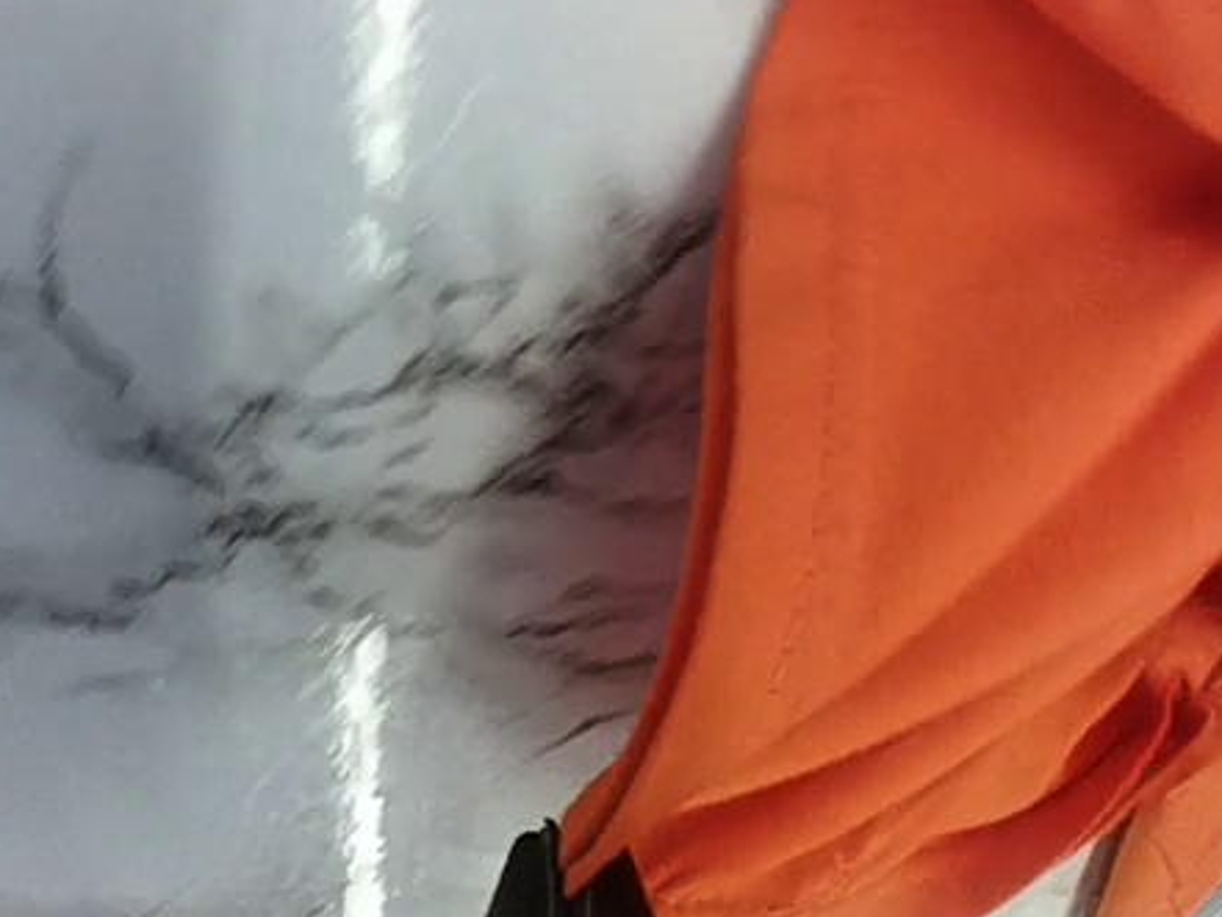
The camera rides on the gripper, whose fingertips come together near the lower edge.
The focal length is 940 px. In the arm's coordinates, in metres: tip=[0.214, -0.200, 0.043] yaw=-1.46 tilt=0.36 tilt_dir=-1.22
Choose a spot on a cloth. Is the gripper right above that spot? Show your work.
Cloth: pixel (1059, 549)
Spot straight below the gripper: (479, 686)
Gap right in the picture ~ 0.090 m
Gap up in the picture ~ 0.010 m
Picture right, in the arm's axes = (cos(yaw), sin(yaw)) = (cos(-1.46), sin(-1.46)) = (0.111, -0.994)
Picture up, in the arm's axes = (-sin(yaw), cos(yaw)) = (0.994, 0.111)
Move = gap right * picture right + gap up * picture up = 0.090 * (0.111, -0.994) + 0.010 * (0.994, 0.111) = (0.020, -0.088) m
Goal = tip + move = (0.214, -0.200) + (0.020, -0.088) = (0.234, -0.288) m
Length of the move = sqrt(0.020**2 + (-0.088)**2) = 0.090 m
Lined up (within 0.02 m)? 0.090 >= 0.02, so no
